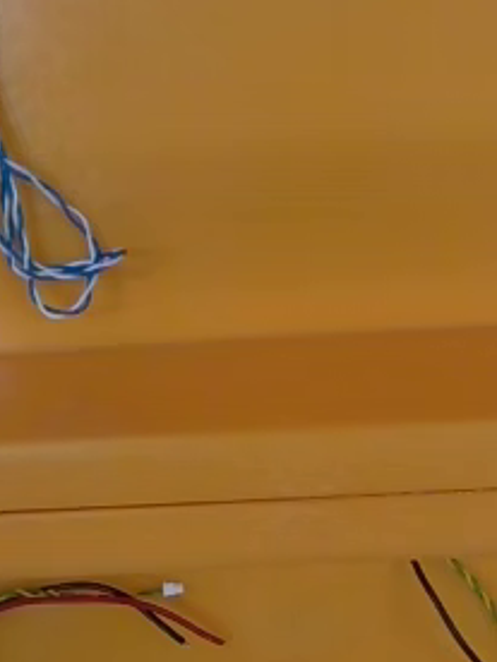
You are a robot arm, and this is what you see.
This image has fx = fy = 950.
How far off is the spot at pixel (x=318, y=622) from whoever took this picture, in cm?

27.2 cm

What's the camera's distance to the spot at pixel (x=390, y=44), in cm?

23.3 cm

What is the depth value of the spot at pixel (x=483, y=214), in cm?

24.0 cm

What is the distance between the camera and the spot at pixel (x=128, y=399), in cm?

22.2 cm

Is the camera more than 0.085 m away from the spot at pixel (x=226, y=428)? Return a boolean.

True

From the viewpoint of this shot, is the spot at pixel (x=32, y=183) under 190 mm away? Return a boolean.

False

